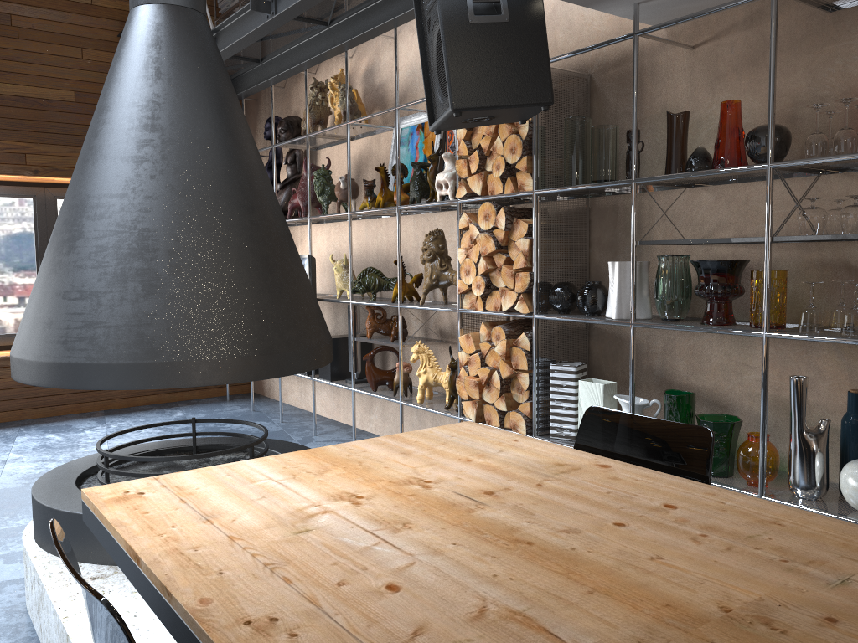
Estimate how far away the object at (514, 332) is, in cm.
377.1
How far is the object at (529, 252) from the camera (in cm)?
356.3
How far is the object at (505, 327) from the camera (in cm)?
385.4
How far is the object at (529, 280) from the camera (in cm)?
356.6
